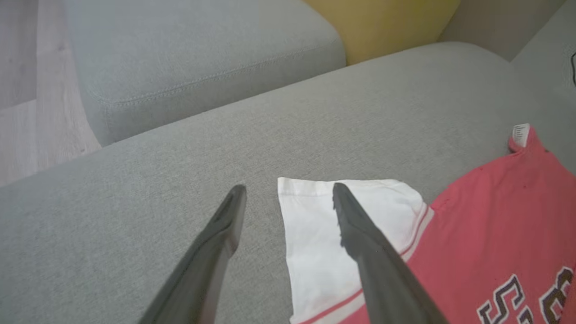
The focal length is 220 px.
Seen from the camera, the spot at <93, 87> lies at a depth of 0.354 m.
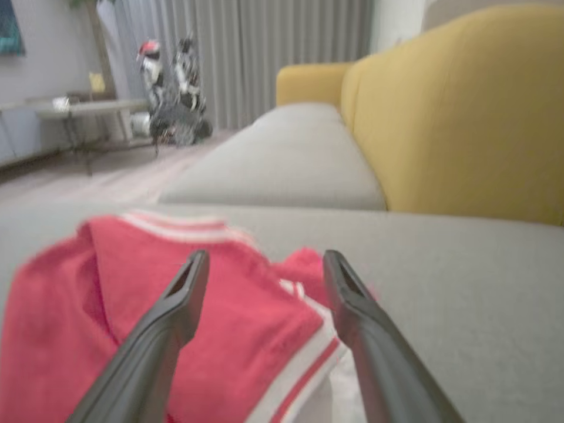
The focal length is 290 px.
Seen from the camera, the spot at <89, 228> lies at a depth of 0.164 m.
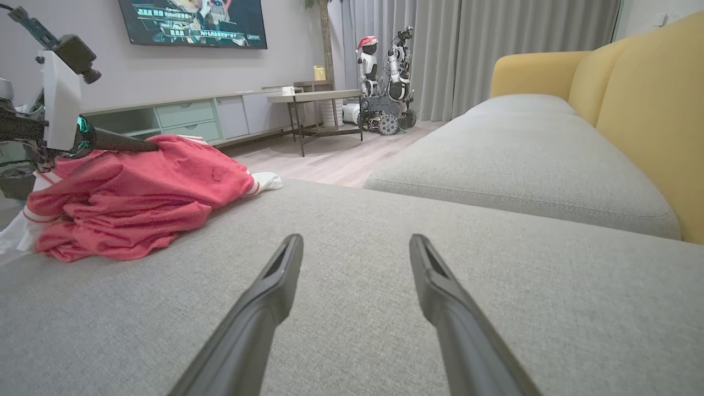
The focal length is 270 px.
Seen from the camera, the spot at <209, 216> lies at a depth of 0.359 m.
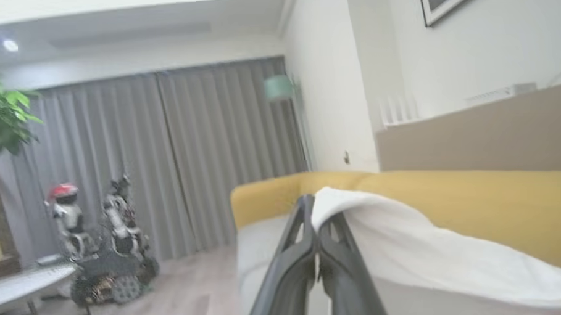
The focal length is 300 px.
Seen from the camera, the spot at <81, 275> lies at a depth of 2.447 m.
